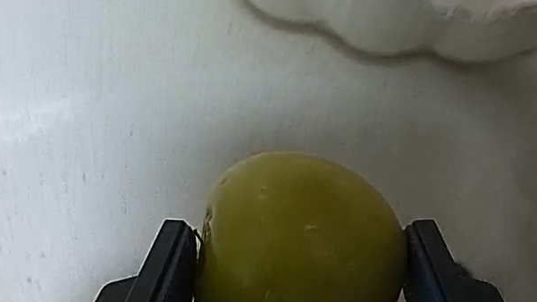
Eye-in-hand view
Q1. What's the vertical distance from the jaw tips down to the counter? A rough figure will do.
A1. ~7 cm

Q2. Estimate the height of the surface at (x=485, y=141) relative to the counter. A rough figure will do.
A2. ~0 cm

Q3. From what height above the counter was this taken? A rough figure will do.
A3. ~18 cm

